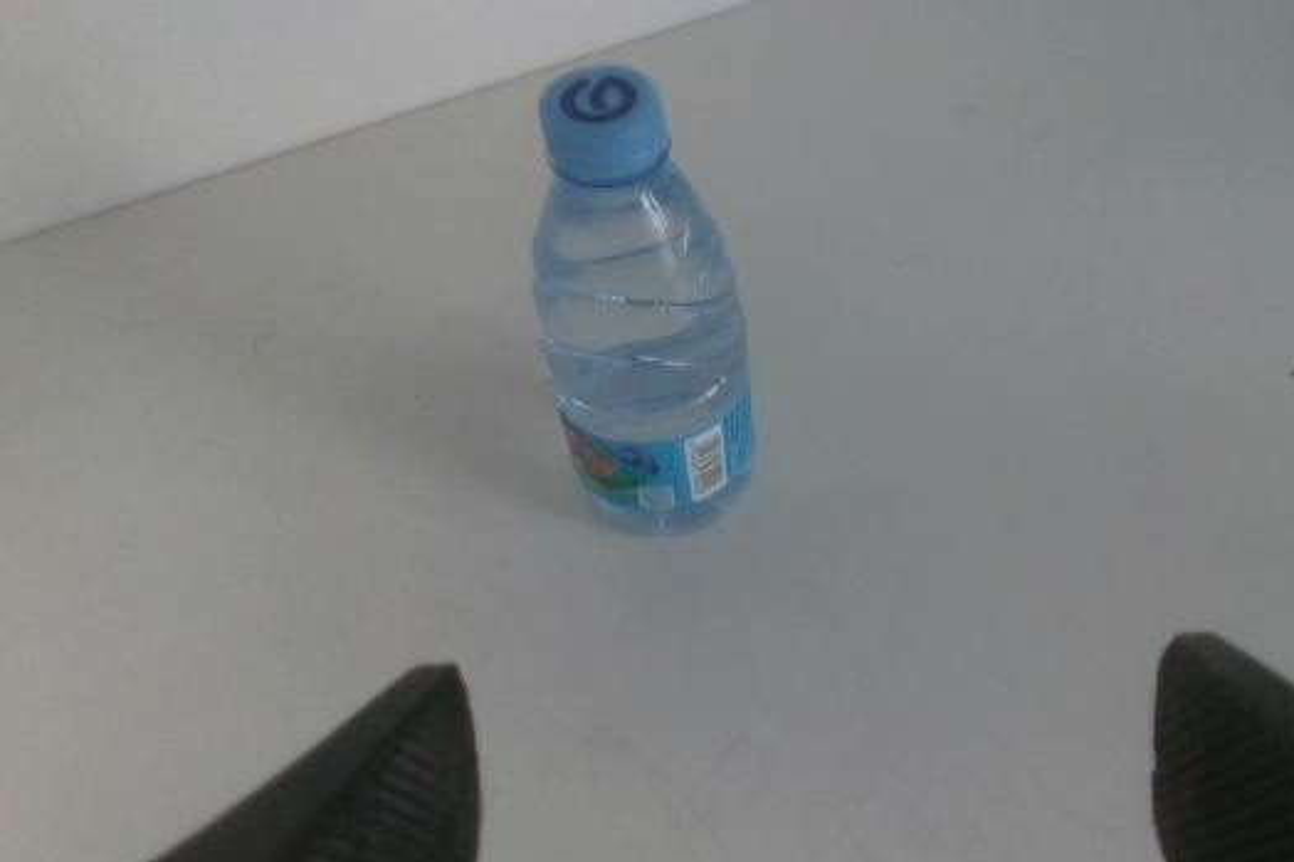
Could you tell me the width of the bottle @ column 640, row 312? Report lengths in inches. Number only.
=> 2.3
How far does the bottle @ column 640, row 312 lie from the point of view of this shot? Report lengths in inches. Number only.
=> 12.1
